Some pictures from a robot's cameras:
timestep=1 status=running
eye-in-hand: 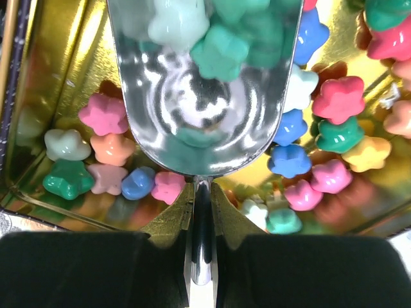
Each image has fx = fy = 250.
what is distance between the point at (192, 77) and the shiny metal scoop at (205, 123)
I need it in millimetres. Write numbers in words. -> Nineteen millimetres
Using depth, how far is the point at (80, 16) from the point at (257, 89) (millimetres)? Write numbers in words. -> Seventy-nine millimetres
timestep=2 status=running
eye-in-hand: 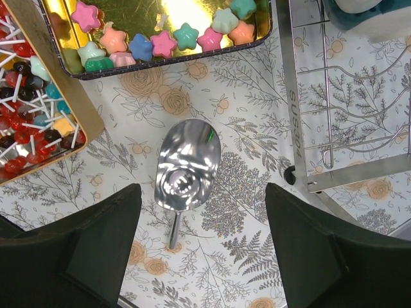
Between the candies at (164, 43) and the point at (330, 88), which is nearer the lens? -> The candies at (164, 43)
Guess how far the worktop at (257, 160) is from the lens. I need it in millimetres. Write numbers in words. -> Two hundred ninety-six millimetres
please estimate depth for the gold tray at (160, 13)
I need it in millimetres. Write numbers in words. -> Two hundred thirty-one millimetres
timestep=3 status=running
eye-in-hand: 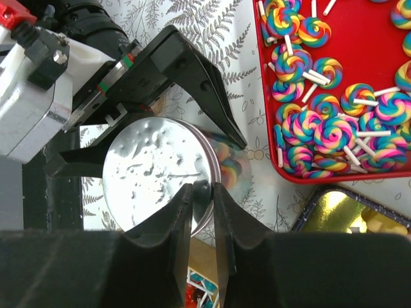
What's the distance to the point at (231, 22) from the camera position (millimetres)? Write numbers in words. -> Two hundred forty-six millimetres
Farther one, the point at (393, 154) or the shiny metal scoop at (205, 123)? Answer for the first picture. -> The point at (393, 154)
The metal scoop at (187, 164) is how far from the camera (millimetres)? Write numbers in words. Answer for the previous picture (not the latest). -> Two hundred thirty-one millimetres
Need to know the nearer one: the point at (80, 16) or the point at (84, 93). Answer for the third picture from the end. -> The point at (80, 16)
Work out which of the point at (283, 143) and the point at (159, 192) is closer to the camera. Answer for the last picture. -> The point at (159, 192)
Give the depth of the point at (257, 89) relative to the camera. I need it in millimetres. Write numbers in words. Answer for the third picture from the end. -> Ninety-six millimetres
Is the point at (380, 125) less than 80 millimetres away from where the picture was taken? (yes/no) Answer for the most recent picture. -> No
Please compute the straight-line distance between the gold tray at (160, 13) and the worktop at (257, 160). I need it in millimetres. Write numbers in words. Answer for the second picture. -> One hundred eighty-two millimetres
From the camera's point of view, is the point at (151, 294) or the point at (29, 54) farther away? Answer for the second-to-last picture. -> The point at (151, 294)
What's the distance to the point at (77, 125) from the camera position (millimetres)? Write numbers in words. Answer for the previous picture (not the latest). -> Two hundred forty-eight millimetres
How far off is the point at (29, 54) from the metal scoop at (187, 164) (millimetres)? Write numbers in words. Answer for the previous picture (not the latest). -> One hundred seventy-seven millimetres
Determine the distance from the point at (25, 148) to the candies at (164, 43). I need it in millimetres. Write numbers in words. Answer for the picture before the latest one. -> One hundred eighty-eight millimetres
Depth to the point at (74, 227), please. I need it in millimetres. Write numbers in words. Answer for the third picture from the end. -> One hundred thirty-one millimetres
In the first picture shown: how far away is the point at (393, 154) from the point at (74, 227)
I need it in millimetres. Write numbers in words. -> One hundred seventy-five millimetres
